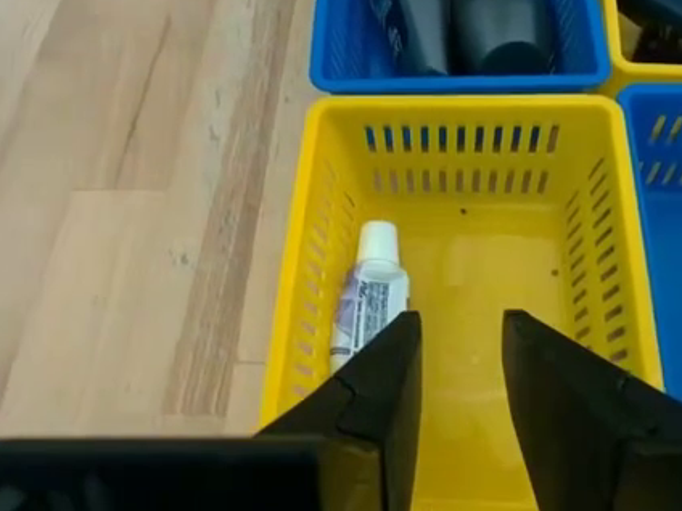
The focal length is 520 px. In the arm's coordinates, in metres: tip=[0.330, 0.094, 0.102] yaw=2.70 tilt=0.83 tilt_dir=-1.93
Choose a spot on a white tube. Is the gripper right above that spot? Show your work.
White tube: pixel (367, 294)
Spot straight below the gripper: (459, 411)
Gap right in the picture ≈ -0.032 m
Gap up in the picture ≈ 0.037 m
Picture right, in the arm's axes = (cos(yaw), sin(yaw)) = (cos(2.70), sin(2.70)) = (-0.904, 0.427)
Picture up, in the arm's axes = (-sin(yaw), cos(yaw)) = (-0.427, -0.904)
Move = gap right * picture right + gap up * picture up = -0.032 * (-0.904, 0.427) + 0.037 * (-0.427, -0.904) = (0.013, -0.047) m
New position = tip + move = (0.330, 0.094) + (0.013, -0.047) = (0.343, 0.047) m
Distance to move = sqrt(0.013^2 + (-0.047)^2) = 0.049 m
Lined up (within 0.02 m)? 0.049 >= 0.02, so no
